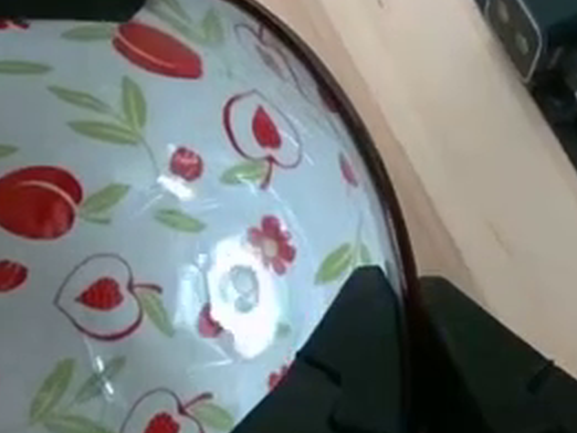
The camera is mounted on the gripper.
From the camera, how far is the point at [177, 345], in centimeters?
Around 14.2cm
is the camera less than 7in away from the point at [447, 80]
No
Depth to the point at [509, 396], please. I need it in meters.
Around 0.068m
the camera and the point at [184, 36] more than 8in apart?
No
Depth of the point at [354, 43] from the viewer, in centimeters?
Around 36.0cm
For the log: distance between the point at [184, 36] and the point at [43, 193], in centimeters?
Around 4.6cm
